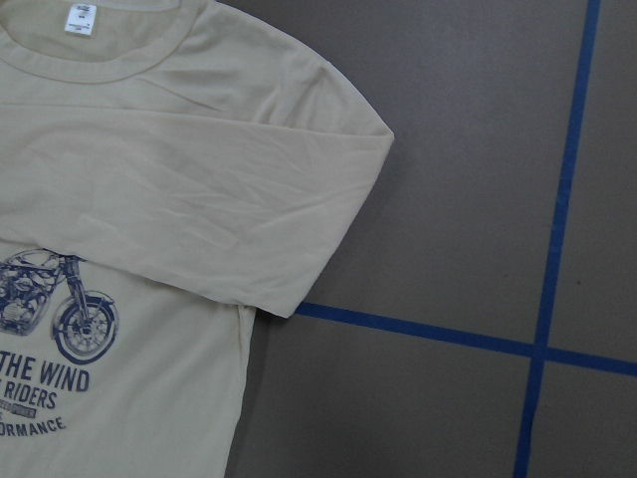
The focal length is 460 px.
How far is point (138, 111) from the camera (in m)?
0.36
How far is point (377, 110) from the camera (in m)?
0.36
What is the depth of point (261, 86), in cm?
36.4
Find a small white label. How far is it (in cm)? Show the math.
Position in the image: (81, 20)
Endpoints: (68, 16), (93, 21)
Apparent span = sqrt((93 - 68)**2 + (21 - 16)**2) = 25 px
True span ~ 2.2 cm
Distance = focal length * true span / apparent span = 460 * 2.2 / 25 = 40.5 cm
